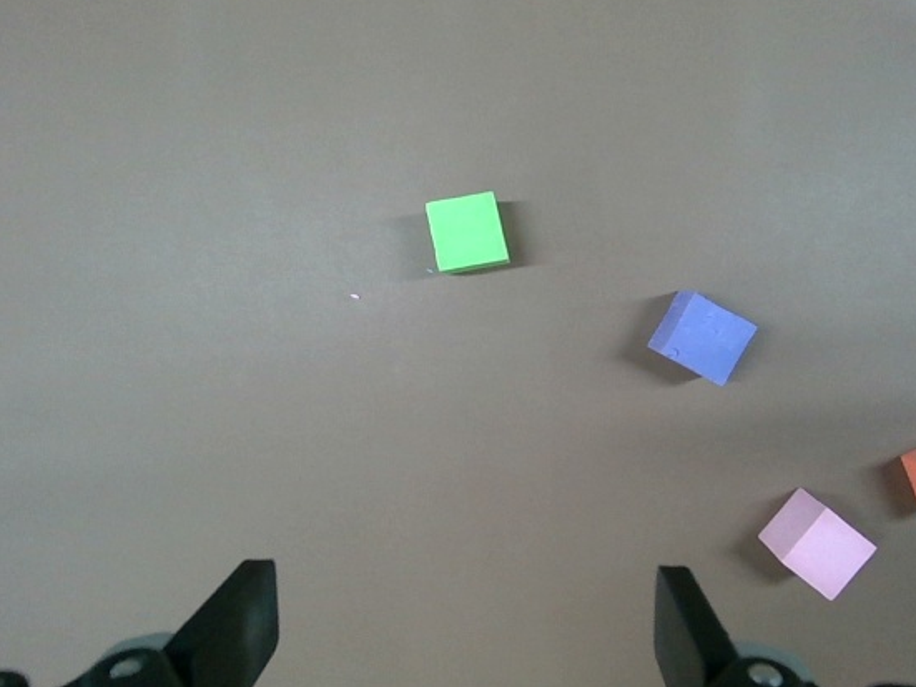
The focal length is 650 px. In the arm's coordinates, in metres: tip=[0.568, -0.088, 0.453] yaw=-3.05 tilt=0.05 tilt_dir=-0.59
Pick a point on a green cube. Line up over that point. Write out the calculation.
Green cube: pixel (462, 223)
Going straight down, the gripper lands at: (514, 392)
Offset right in the picture ≈ -0.039 m
Offset up in the picture ≈ 0.151 m
Picture right, in the arm's axes = (cos(yaw), sin(yaw)) = (cos(-3.05), sin(-3.05)) = (-0.996, -0.091)
Picture up, in the arm's axes = (-sin(yaw), cos(yaw)) = (0.091, -0.996)
Move = offset right * picture right + offset up * picture up = -0.039 * (-0.996, -0.091) + 0.151 * (0.091, -0.996) = (0.053, -0.147) m
Target = tip + move = (0.568, -0.088) + (0.053, -0.147) = (0.621, -0.235) m
Distance to move = sqrt(0.053^2 + (-0.147)^2) = 0.156 m
Lined up already (within 0.02 m)? 0.156 >= 0.02, so no
